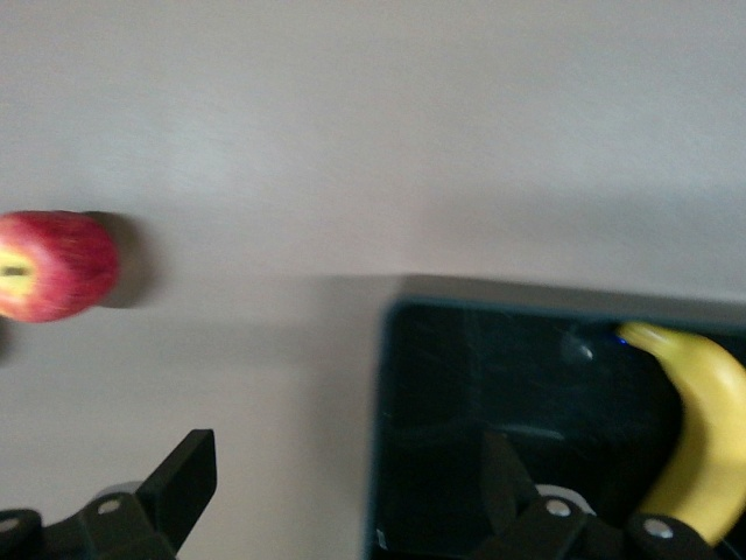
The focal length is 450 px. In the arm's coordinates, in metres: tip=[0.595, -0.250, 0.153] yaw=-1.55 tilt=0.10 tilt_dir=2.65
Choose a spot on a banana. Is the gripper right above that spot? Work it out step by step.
Banana: pixel (701, 487)
Spot straight below the gripper: (373, 334)
Gap right in the picture ≈ 0.206 m
Gap up in the picture ≈ -0.087 m
Picture right, in the arm's axes = (cos(yaw), sin(yaw)) = (cos(-1.55), sin(-1.55)) = (0.021, -1.000)
Picture up, in the arm's axes = (-sin(yaw), cos(yaw)) = (1.000, 0.021)
Move = gap right · picture right + gap up · picture up = 0.206 · (0.021, -1.000) + (-0.087) · (1.000, 0.021) = (-0.083, -0.208) m
Goal = tip + move = (0.595, -0.250) + (-0.083, -0.208) = (0.512, -0.458) m
Length of the move = √((-0.083)² + (-0.208)²) = 0.224 m
Lined up (within 0.02 m)? 0.224 ≥ 0.02, so no
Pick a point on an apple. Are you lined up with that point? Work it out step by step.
Apple: pixel (58, 256)
Spot straight below the gripper: (373, 334)
Gap right in the picture ≈ -0.179 m
Gap up in the picture ≈ 0.064 m
Picture right, in the arm's axes = (cos(yaw), sin(yaw)) = (cos(-1.55), sin(-1.55)) = (0.021, -1.000)
Picture up, in the arm's axes = (-sin(yaw), cos(yaw)) = (1.000, 0.021)
Move = gap right · picture right + gap up · picture up = -0.179 · (0.021, -1.000) + 0.064 · (1.000, 0.021) = (0.060, 0.180) m
Goal = tip + move = (0.595, -0.250) + (0.060, 0.180) = (0.655, -0.070) m
Length of the move = √(0.060² + 0.180²) = 0.190 m
Lined up (within 0.02 m)? 0.190 ≥ 0.02, so no
